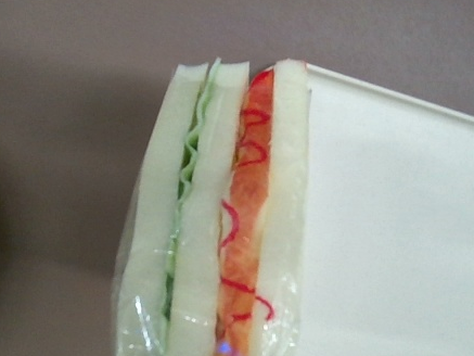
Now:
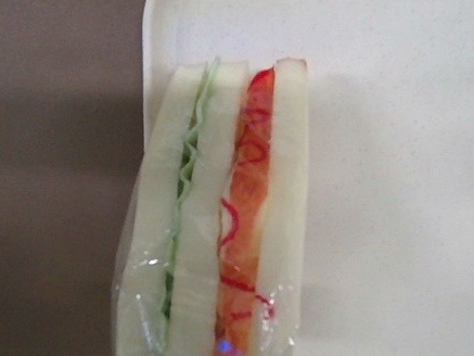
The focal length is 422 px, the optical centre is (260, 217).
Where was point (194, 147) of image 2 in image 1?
moved
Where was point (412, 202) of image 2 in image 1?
[373, 227]
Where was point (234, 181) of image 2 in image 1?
moved
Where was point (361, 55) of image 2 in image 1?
[363, 143]
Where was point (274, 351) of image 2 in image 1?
moved
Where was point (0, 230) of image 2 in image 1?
[118, 200]
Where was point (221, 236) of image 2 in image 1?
moved
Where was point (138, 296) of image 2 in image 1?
moved
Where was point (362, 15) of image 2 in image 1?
[367, 123]
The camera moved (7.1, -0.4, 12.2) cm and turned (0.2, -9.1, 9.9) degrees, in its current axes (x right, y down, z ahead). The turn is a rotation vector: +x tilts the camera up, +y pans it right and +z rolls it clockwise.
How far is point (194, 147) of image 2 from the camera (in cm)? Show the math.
In image 1: it moved, so can't triangulate
Depth ≈ 12.6 cm
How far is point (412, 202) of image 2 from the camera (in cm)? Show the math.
In image 1: (373, 227)
Lens distortion: small
With the camera's turn undone = (373, 227) rotated by (-0.2, 9.1, -9.9) degrees = (449, 202)
Disparity in x = 449 − 412 = 37 px
Pixels from centre = 449 − 260 = 189 px
Depth = (focal length × move right − pixels from centre × move ahead) / disparity = (422 × 7.1 − 189 × 12.2) / 37 = (2996.2 − 2305.8) / 37 = 690.4 / 37 = 18.7 cm
